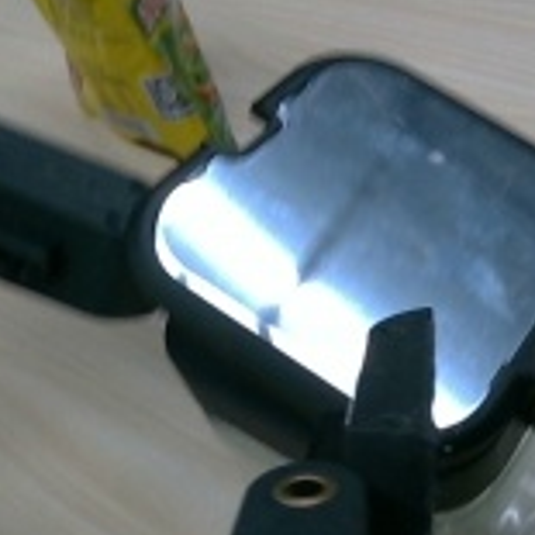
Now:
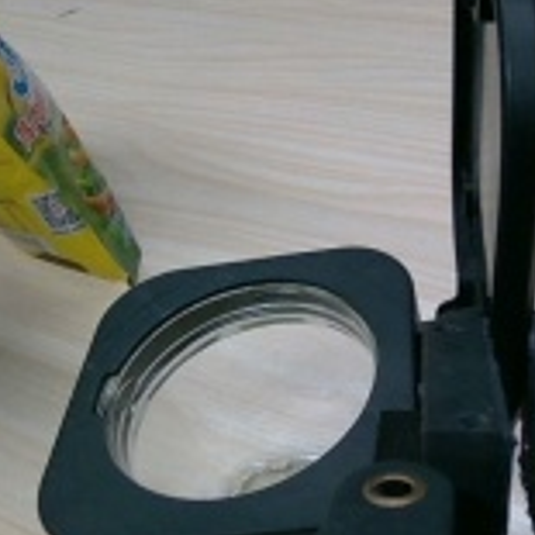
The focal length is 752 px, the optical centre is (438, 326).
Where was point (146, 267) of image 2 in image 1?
hidden
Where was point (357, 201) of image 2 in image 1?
hidden
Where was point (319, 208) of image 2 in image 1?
hidden
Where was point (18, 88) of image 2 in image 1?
out of view
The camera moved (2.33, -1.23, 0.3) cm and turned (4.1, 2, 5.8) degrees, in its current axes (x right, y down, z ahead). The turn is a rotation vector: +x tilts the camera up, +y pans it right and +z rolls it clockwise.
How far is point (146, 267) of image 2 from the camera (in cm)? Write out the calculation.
Match in image 1: hidden, so can't triangulate
Depth ≈ 31.1 cm
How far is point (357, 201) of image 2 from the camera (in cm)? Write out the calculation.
Match in image 1: hidden, so can't triangulate
Depth ≈ 32.4 cm
